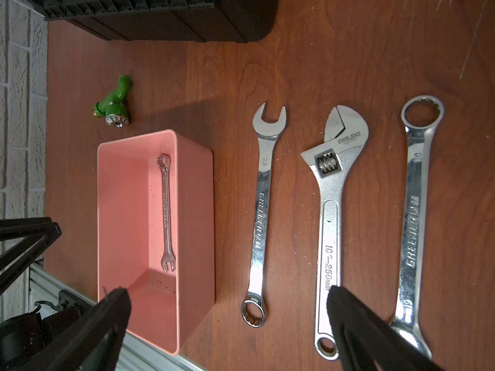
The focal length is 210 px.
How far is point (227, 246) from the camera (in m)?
0.286
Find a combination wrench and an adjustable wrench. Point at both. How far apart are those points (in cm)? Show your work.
Combination wrench: pixel (262, 209), depth ~ 25.4 cm
Adjustable wrench: pixel (330, 199), depth ~ 21.3 cm
Difference in the image plane ~ 6.6 cm
Depth difference = 25.4 - 21.3 = 4.1 cm
Straight-line distance = sqrt(difference in the image plane**2 + depth difference**2) = sqrt(6.6**2 + 4.1**2) = 7.8 cm
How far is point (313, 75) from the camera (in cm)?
23.2
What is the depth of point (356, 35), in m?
0.211
